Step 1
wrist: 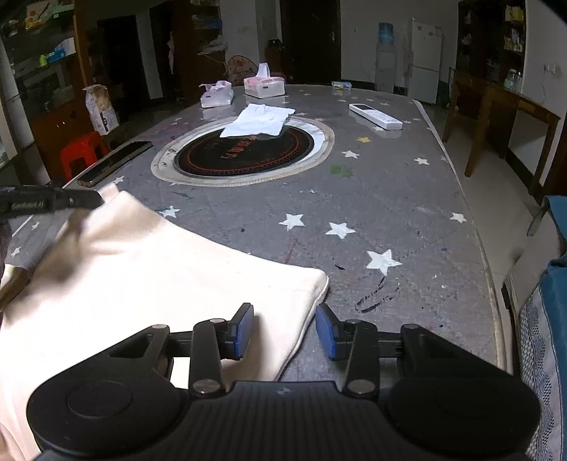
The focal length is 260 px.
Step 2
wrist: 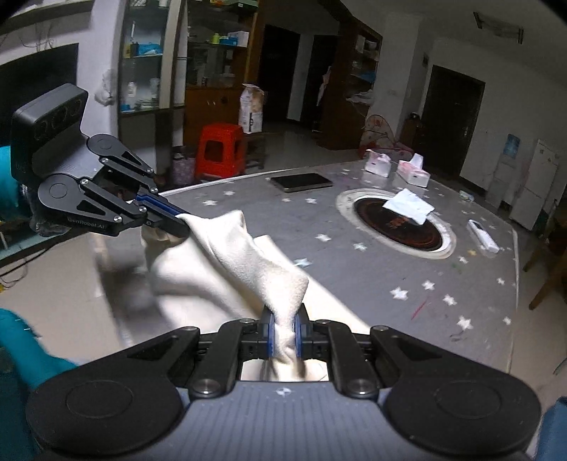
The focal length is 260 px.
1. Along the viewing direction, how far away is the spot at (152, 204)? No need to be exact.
22cm.
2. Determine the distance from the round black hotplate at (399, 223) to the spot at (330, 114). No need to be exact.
365cm.
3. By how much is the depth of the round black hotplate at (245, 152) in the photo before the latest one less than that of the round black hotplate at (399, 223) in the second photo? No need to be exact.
19cm.
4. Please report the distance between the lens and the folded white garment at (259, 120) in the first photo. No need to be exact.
50cm.
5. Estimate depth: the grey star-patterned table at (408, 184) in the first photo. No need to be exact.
30cm.
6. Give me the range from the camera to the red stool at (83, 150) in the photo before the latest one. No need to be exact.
141cm.
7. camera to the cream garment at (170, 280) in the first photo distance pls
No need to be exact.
20cm.
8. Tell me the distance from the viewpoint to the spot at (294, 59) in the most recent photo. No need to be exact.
426cm.
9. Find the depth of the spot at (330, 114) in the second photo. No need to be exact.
363cm.
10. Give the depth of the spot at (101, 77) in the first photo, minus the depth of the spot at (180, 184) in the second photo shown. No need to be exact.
98cm.
